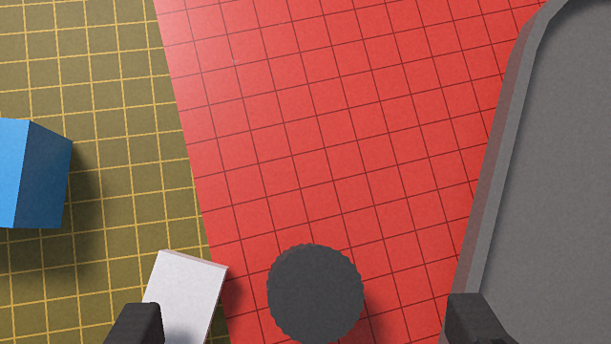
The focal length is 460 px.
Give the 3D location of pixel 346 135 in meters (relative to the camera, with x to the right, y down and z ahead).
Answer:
(0.014, -0.013, 0.162)

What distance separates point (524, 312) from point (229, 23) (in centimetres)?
14.4

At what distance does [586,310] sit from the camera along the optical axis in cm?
15.9

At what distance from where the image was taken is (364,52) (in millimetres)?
166

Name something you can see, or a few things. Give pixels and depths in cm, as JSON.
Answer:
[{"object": "block", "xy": [185, 294], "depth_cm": 13.8}, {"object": "cap", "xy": [314, 293], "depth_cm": 12.9}]

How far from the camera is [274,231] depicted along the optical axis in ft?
0.509

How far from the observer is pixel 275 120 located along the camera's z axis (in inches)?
6.30

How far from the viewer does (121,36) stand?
0.159 m

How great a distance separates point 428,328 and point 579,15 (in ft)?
0.425

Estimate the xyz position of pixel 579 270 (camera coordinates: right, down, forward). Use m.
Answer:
(0.096, 0.035, 0.161)

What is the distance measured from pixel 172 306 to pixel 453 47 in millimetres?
133

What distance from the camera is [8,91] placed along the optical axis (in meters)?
0.153

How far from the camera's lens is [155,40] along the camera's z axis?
16.0cm

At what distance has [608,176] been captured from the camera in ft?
0.545

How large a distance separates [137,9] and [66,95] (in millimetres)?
39
